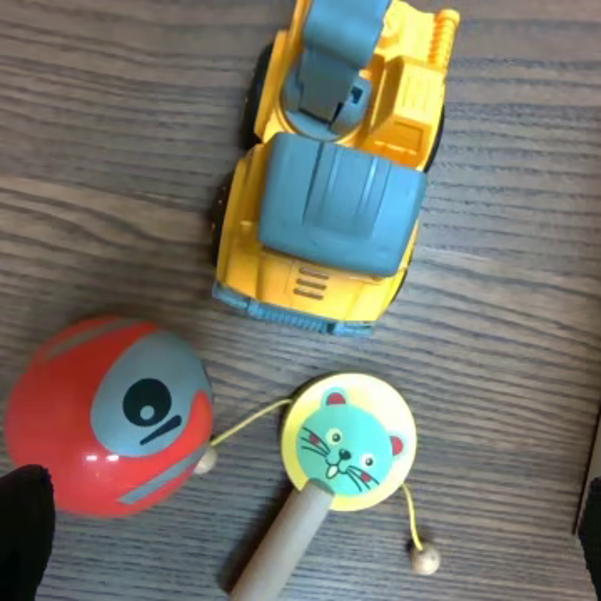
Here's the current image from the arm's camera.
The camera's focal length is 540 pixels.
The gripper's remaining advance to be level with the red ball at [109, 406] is 0.043 m.
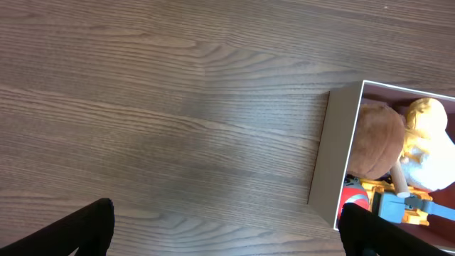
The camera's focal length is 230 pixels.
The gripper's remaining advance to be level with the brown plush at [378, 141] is 0.189 m.
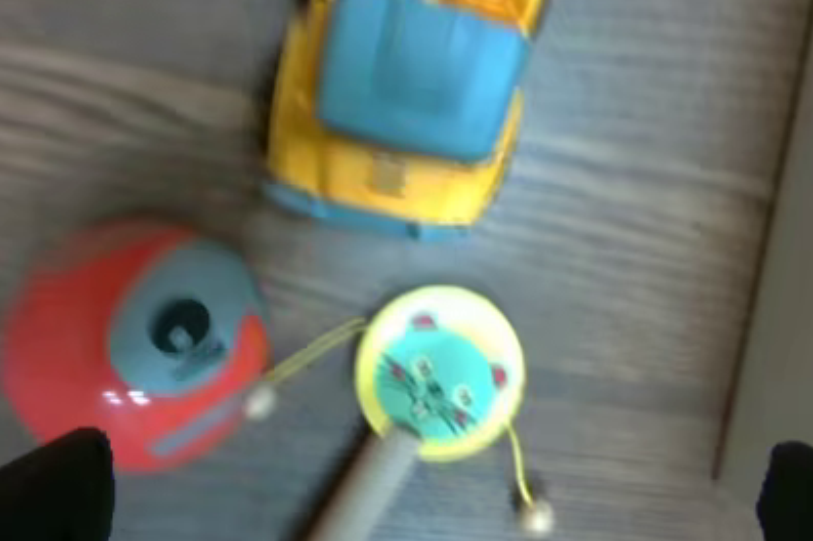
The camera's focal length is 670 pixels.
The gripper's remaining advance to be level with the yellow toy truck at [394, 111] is 0.057 m.
